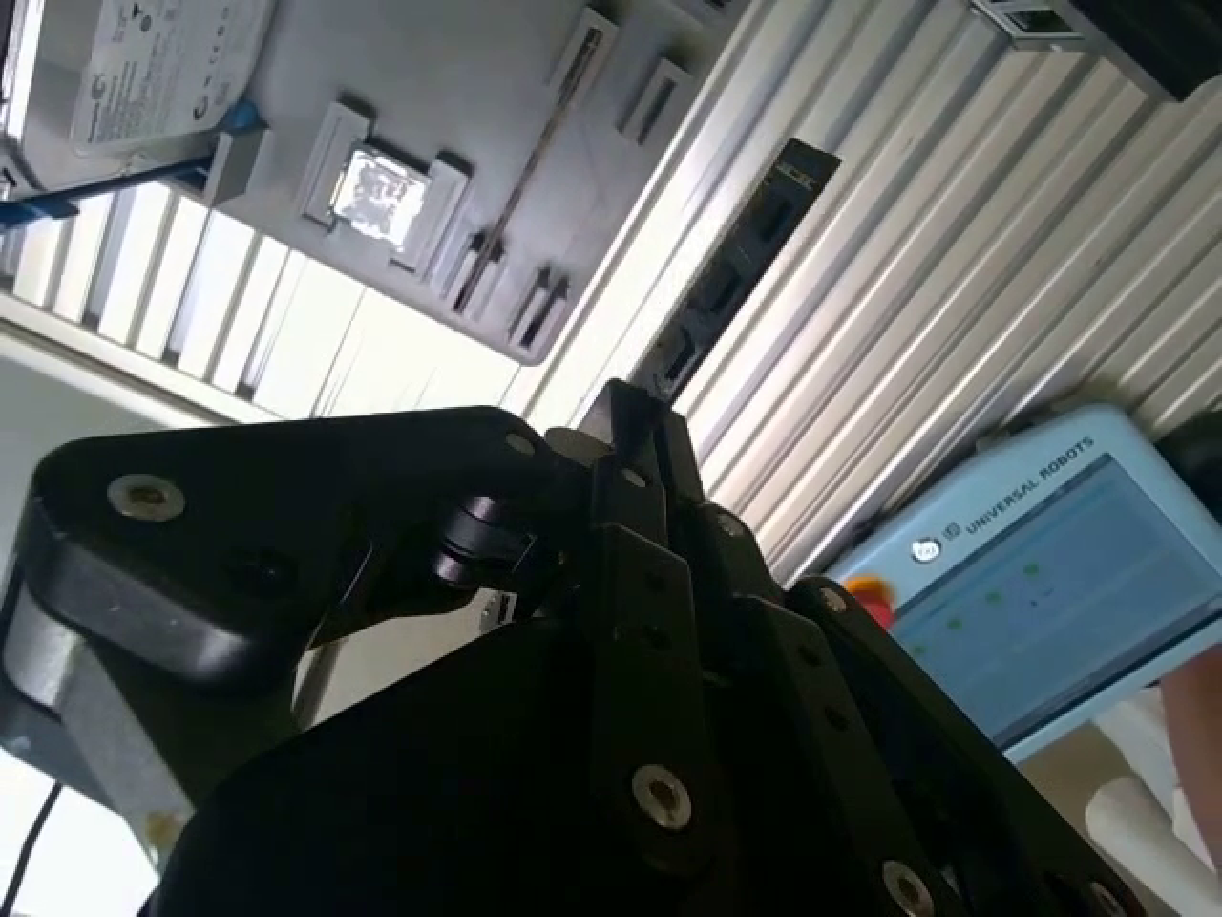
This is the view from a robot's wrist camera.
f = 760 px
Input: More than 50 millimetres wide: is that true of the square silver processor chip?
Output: No.
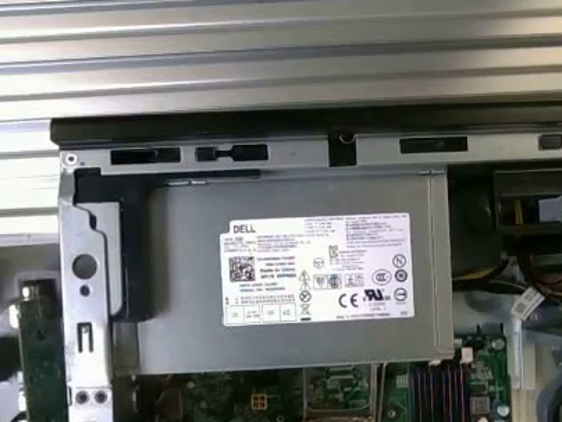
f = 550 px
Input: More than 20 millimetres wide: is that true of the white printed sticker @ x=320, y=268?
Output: Yes.
